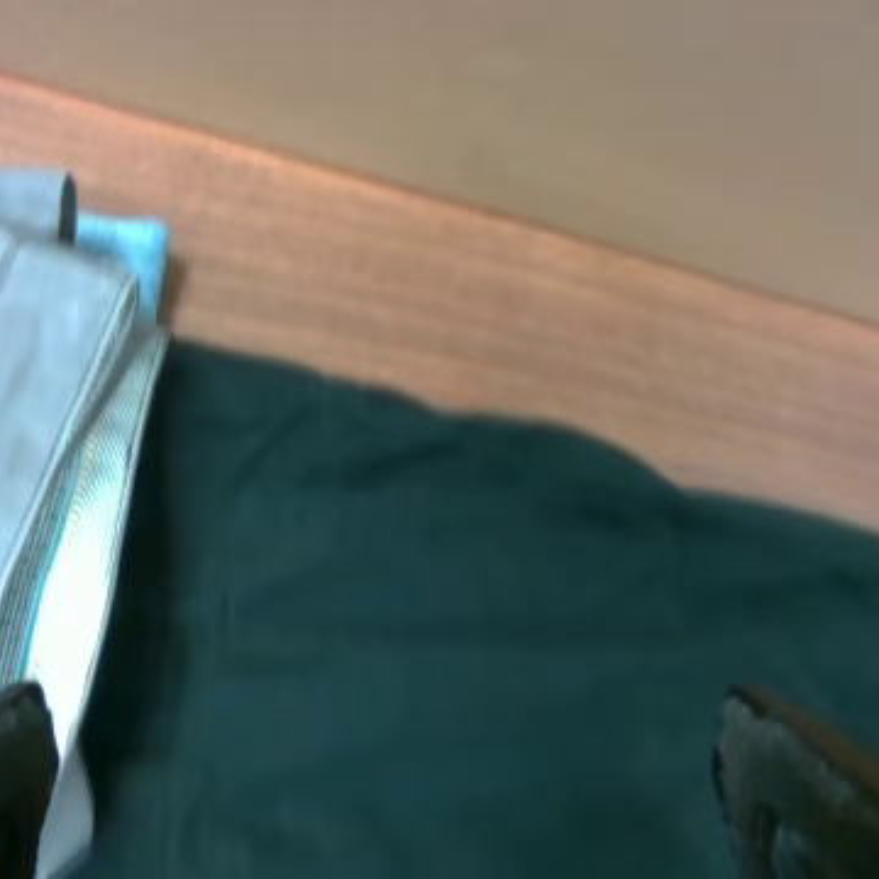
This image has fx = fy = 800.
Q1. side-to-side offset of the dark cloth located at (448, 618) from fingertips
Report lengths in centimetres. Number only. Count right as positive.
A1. 2.5

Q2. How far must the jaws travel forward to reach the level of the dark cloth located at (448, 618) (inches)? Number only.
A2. 8.2

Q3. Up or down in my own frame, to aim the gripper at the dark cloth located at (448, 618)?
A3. down

